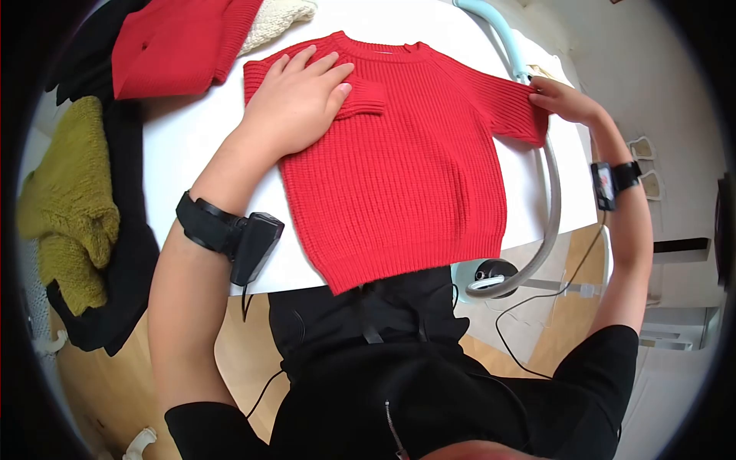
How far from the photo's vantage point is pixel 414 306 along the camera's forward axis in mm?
413

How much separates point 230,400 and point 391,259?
0.795 ft

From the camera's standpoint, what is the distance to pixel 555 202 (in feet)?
1.09

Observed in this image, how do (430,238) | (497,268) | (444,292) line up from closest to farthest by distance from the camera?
(430,238)
(444,292)
(497,268)

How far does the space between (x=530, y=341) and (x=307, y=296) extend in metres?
1.61

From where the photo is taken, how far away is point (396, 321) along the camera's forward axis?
40.8 centimetres

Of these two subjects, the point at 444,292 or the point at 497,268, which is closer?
the point at 444,292

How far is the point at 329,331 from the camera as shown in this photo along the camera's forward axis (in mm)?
386

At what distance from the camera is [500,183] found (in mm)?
307

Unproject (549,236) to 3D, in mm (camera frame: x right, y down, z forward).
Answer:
(317, 7, 342)

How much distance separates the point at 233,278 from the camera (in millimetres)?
181

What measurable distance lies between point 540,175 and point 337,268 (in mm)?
411

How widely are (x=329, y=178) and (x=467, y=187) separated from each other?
0.17 metres

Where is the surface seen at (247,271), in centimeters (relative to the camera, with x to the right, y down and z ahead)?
(-11.3, 3.5, 18.6)

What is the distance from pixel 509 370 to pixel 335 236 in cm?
162.2

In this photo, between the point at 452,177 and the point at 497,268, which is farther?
the point at 497,268

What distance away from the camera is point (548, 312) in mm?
1289

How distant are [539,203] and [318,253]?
39.6 cm

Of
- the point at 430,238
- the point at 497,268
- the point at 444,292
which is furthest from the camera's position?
the point at 497,268

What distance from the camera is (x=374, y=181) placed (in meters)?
0.26

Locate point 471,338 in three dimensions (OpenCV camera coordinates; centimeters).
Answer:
(53.5, 58.7, 112.2)

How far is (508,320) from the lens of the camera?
113.7cm
